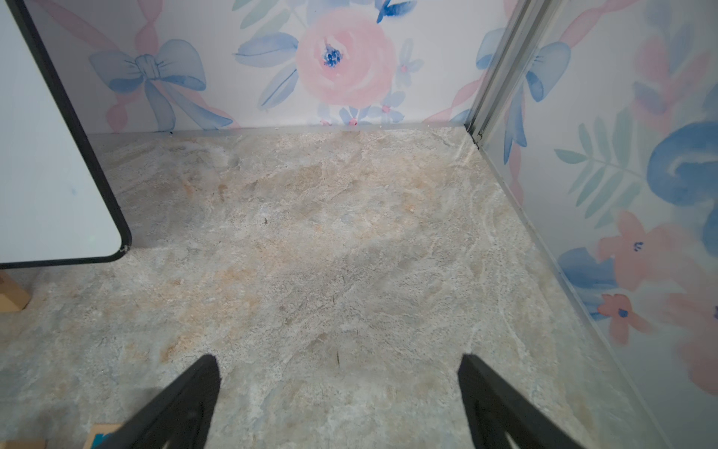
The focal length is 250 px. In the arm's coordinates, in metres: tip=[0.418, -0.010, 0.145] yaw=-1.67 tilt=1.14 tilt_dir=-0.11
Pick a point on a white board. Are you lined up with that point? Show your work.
White board: pixel (58, 222)
Spot straight below the gripper: (339, 405)
Gap right in the picture: about -0.212 m
Gap up in the picture: about 0.095 m
Picture right, in the arm's axes = (cos(yaw), sin(yaw)) = (cos(-1.67), sin(-1.67)) = (-0.099, -0.995)
Picture up, in the arm's axes = (-sin(yaw), cos(yaw)) = (0.995, -0.099)
Move = gap right * picture right + gap up * picture up = -0.212 * (-0.099, -0.995) + 0.095 * (0.995, -0.099) = (0.116, 0.202) m
Goal = tip + move = (0.418, -0.010) + (0.116, 0.202) = (0.534, 0.192) m
Distance to move = sqrt(0.116^2 + 0.202^2) = 0.233 m
Lined up (within 0.02 m)? 0.233 >= 0.02, so no
